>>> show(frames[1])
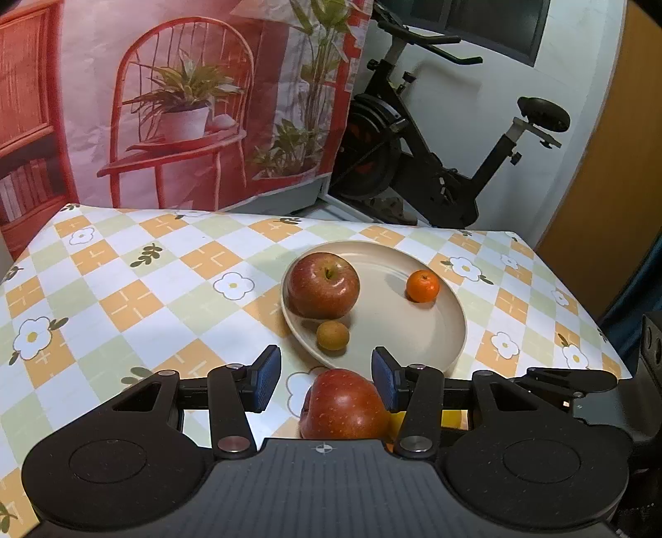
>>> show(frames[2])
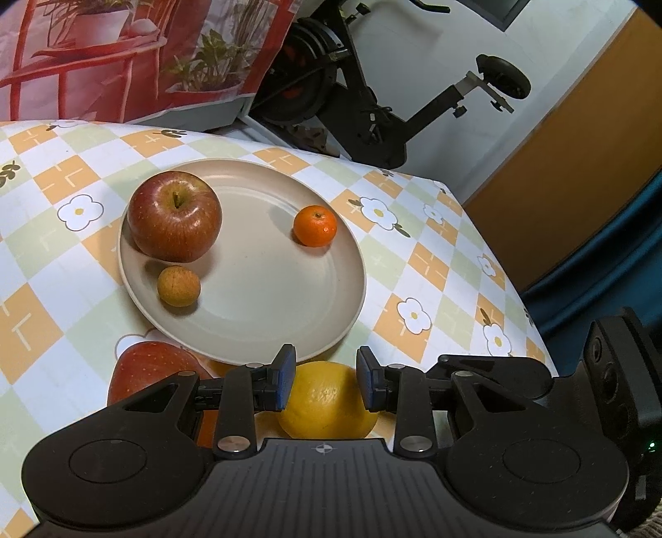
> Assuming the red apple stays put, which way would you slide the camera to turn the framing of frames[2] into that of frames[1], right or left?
left
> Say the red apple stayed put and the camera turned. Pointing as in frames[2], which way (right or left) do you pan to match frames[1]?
left
